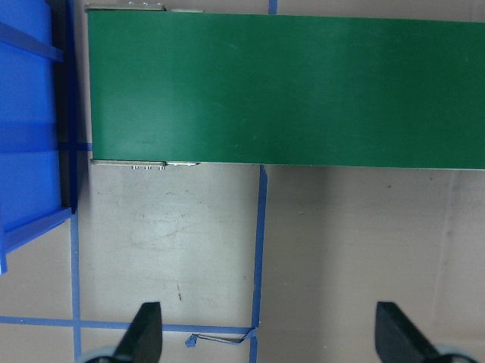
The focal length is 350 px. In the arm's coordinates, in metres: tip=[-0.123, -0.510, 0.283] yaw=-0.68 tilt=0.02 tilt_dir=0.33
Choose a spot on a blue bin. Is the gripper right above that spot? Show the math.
Blue bin: at (31, 209)
Spot straight below the gripper: (253, 205)
Error right in the picture ≈ -0.242 m
Error up in the picture ≈ 0.014 m
Picture right, in the arm's axes = (cos(yaw), sin(yaw)) = (cos(-0.68), sin(-0.68)) = (0.778, -0.629)
Picture up, in the arm's axes = (-sin(yaw), cos(yaw)) = (0.629, 0.778)
Move = error right · picture right + error up · picture up = -0.242 · (0.778, -0.629) + 0.014 · (0.629, 0.778) = (-0.179, 0.163) m
Target = tip + move = (-0.123, -0.510) + (-0.179, 0.163) = (-0.302, -0.347) m
Distance to move = √((-0.179)² + 0.163²) = 0.242 m
Lined up (within 0.02 m)? 0.242 ≥ 0.02, so no
